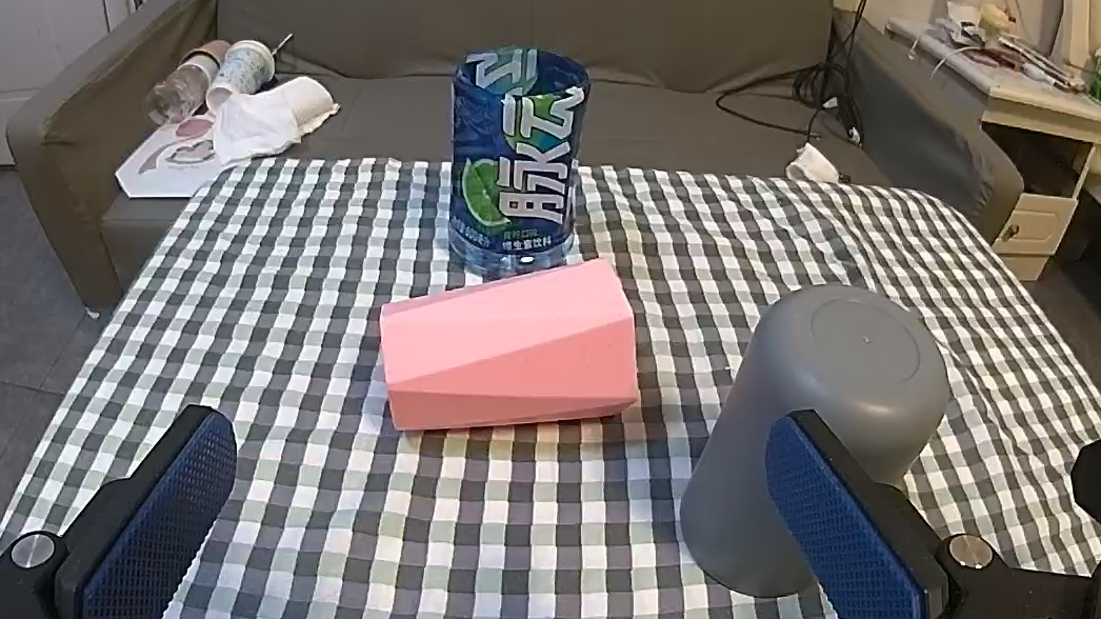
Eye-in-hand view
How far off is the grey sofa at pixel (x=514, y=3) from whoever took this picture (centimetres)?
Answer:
approximately 108.5 centimetres
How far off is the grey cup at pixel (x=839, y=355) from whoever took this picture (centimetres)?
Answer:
approximately 16.7 centimetres
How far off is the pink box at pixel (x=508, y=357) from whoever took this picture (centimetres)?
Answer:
approximately 23.8 centimetres
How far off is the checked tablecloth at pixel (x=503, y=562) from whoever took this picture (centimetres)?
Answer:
approximately 21.4 centimetres
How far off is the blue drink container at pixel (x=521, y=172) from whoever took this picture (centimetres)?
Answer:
approximately 31.2 centimetres
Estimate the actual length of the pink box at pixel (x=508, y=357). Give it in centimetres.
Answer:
approximately 9.6 centimetres
